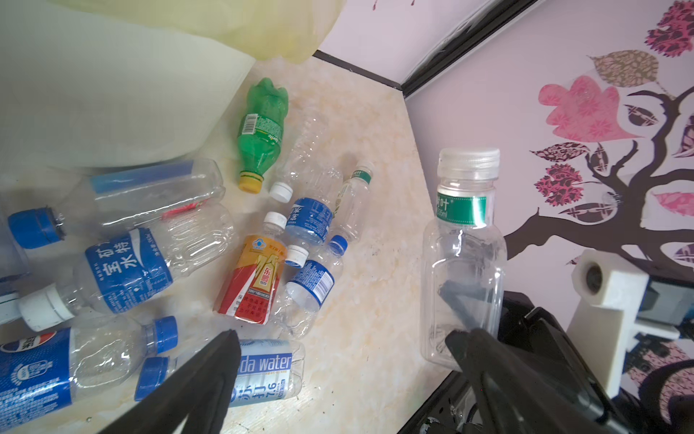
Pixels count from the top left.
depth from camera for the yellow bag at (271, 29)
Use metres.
0.13 m
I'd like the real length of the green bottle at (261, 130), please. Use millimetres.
162 mm
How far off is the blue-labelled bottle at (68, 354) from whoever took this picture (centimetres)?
19 cm
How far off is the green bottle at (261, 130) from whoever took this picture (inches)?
13 in
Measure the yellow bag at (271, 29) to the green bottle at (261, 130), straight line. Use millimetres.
213 mm
